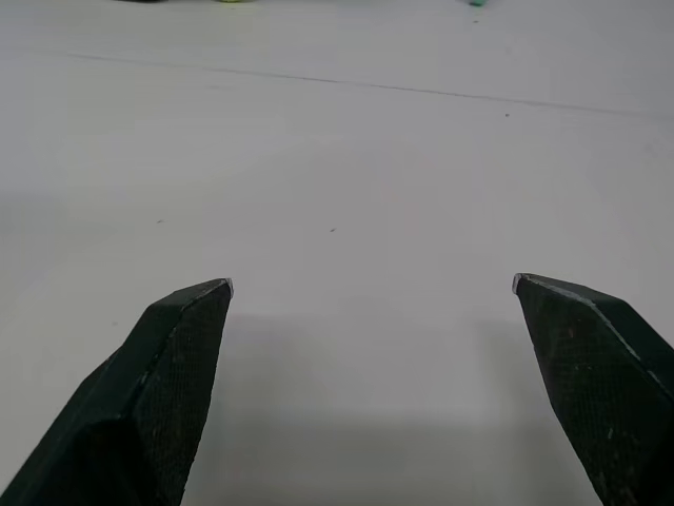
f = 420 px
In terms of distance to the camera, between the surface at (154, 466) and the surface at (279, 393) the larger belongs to the surface at (279, 393).
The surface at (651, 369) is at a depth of 6.0 centimeters.
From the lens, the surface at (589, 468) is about 7.2 centimeters away.
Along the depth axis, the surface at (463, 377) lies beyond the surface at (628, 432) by 4.8 centimeters.
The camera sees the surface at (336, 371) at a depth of 11.1 centimeters.
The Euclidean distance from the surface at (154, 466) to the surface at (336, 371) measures 5.7 centimeters.
